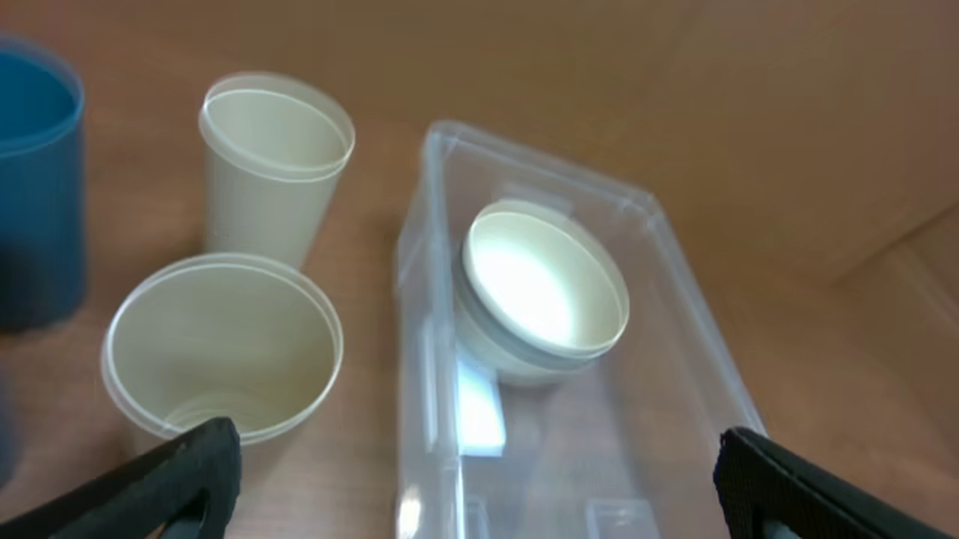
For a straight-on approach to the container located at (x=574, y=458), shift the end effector 8.6 cm to the right and 28.3 cm down.
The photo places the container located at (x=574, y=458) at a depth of 45.2 cm.
